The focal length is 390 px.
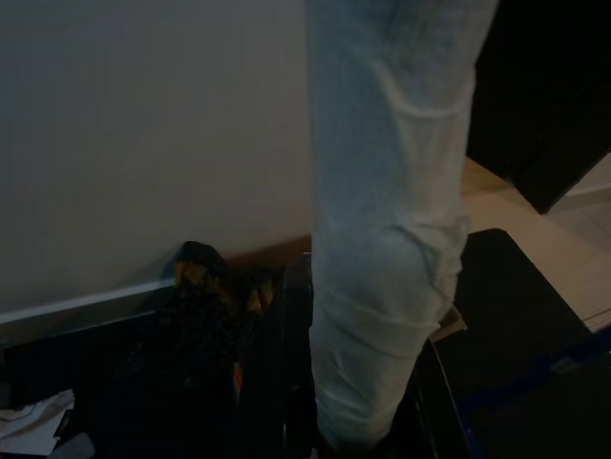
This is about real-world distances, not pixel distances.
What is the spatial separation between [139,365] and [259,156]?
1.189 ft

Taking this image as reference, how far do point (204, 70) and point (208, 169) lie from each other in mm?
143

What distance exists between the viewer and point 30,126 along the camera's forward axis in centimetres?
40.2

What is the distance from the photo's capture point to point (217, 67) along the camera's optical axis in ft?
1.404

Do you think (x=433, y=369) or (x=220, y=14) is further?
(x=220, y=14)

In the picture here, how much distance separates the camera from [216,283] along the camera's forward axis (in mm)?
594

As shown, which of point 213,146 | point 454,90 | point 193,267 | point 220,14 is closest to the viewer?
point 454,90

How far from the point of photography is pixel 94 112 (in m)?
0.416

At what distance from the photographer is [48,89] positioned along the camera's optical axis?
1.253ft

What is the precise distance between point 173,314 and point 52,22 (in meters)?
0.379

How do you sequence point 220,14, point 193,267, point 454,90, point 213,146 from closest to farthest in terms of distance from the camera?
point 454,90 < point 220,14 < point 213,146 < point 193,267

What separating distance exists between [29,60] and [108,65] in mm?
65

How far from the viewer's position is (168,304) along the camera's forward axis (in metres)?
0.567

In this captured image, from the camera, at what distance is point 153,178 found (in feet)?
1.671

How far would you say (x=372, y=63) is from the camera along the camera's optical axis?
0.047 m

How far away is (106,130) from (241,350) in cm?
32.3

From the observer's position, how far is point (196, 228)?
0.615 m

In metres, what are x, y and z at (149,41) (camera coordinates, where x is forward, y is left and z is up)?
(0.382, 0.149, 0.184)

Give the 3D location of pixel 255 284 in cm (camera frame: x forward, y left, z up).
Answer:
(59.7, 7.0, -8.5)

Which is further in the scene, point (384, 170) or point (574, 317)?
point (574, 317)

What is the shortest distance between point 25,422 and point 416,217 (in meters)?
0.735

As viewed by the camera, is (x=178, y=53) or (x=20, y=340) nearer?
(x=178, y=53)

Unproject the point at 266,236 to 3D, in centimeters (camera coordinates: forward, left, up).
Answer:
(70.3, 6.2, -1.4)
